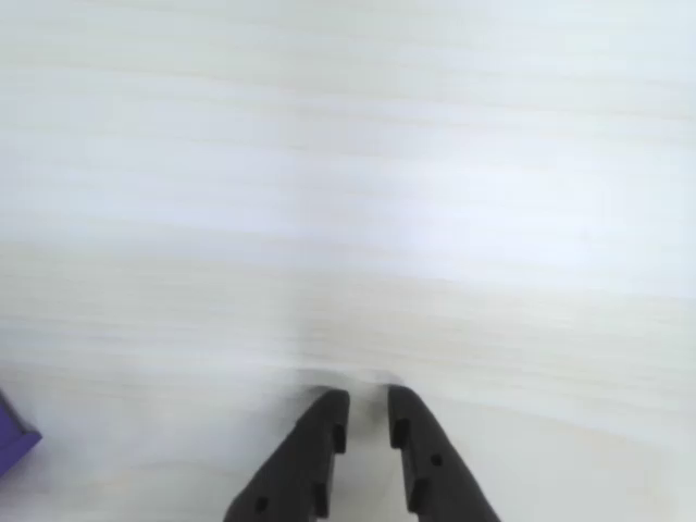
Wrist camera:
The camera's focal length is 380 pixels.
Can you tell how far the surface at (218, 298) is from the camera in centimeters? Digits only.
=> 12.1
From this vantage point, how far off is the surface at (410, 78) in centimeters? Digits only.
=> 11.8
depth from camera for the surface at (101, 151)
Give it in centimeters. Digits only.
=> 12.2
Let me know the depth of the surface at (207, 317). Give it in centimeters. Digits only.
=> 12.1
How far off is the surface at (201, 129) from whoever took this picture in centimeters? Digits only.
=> 12.0
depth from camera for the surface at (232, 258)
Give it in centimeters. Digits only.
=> 12.1
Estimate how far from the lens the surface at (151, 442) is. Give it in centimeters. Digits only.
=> 12.3
